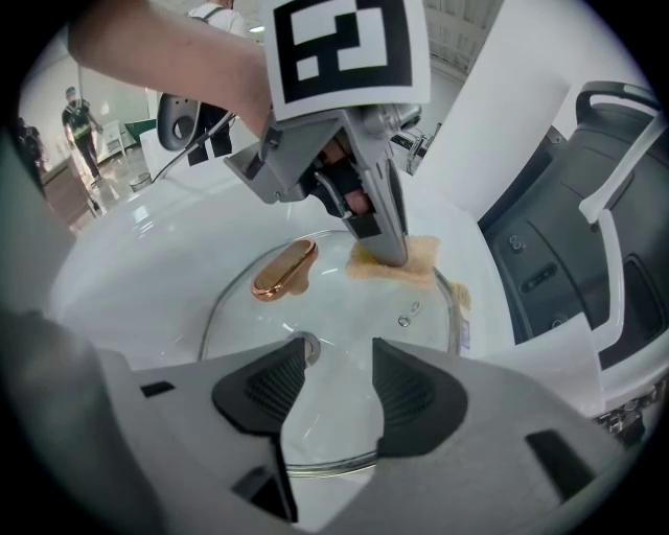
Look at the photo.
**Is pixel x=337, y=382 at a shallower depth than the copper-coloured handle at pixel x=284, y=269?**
No.

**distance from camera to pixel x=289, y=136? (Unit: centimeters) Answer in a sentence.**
The distance between the lens and pixel x=289, y=136 is 7.9 cm.

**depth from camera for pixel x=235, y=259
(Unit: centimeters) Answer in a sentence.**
From the viewpoint of this photo, pixel x=235, y=259 is 24.9 cm away.

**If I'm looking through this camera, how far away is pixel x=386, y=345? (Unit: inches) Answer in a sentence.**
From the viewpoint of this photo, pixel x=386, y=345 is 2.8 in away.

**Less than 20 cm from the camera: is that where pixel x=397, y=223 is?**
Yes.

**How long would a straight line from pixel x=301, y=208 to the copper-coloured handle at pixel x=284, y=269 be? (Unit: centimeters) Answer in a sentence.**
Pixel x=301, y=208 and the copper-coloured handle at pixel x=284, y=269 sit about 21.8 cm from each other.

